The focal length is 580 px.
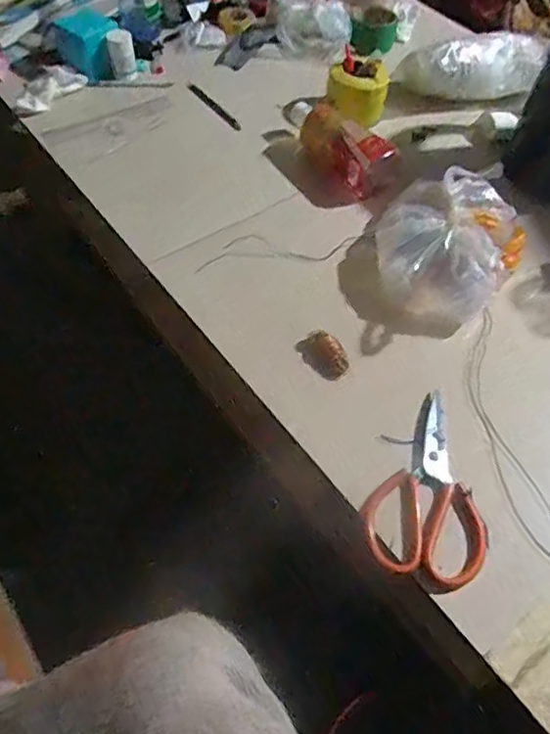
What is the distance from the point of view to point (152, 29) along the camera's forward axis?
98.1cm

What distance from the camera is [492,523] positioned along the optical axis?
1.737 feet

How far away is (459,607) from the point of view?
0.491m

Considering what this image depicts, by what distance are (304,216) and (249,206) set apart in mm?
74

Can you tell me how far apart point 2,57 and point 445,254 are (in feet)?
2.548

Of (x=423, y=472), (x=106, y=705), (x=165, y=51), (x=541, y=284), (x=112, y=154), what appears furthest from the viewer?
(x=165, y=51)

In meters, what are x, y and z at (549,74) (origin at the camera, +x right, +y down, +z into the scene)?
(0.337, -0.359, 0.713)

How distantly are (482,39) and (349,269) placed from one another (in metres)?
0.458

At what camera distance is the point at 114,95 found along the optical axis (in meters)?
0.870

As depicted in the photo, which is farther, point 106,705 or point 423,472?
point 423,472

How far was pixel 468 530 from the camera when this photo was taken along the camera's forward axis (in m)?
0.526

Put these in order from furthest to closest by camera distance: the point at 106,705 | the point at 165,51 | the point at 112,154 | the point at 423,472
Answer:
the point at 165,51 > the point at 112,154 > the point at 423,472 > the point at 106,705

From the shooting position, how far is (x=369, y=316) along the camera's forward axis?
0.667 metres

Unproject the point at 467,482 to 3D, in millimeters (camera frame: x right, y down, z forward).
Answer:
(182, 110, 551)

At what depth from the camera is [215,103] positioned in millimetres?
904

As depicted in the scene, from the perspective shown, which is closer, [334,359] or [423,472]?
[423,472]

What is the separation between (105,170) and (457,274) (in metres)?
0.533

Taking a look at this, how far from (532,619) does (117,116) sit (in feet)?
2.693

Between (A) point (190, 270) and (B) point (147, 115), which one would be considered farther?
(B) point (147, 115)

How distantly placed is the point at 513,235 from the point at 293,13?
60.5cm

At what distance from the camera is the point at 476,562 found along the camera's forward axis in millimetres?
510

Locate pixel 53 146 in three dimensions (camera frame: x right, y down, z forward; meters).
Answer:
(-0.318, -0.316, 0.833)

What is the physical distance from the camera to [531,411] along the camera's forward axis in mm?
606
